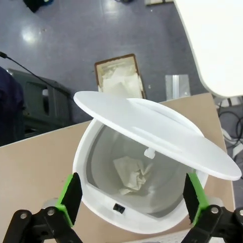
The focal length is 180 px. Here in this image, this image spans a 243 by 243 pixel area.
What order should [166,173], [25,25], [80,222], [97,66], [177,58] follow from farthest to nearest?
[25,25]
[177,58]
[97,66]
[80,222]
[166,173]

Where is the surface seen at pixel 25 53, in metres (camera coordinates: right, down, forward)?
(-0.859, -0.601, 1.417)

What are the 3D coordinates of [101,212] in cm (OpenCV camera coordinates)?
(-2.2, 9.3, 17.5)

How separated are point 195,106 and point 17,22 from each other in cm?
197.4

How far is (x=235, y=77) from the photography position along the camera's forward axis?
0.29 metres

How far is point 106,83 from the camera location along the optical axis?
3.479ft

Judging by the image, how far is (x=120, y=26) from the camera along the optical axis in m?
1.28

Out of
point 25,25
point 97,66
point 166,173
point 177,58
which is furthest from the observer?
point 25,25

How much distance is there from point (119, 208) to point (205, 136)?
7.56 inches

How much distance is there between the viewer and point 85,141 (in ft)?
0.60

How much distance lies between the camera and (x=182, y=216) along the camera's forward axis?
6.37 inches

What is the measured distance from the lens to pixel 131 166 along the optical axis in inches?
11.77

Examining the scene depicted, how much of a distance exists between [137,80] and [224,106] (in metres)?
0.60

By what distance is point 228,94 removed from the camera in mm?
288

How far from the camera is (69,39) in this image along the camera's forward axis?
134.5 cm

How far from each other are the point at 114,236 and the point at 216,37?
432 mm

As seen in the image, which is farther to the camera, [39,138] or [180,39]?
[180,39]

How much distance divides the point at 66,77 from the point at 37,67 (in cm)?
31.5

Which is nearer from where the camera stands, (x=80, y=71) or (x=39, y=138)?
(x=39, y=138)

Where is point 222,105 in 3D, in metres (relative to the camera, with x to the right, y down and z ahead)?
(0.656, -0.108, 1.075)

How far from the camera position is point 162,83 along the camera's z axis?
118.0 centimetres

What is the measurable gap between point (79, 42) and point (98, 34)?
15.9 centimetres

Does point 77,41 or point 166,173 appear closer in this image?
point 166,173
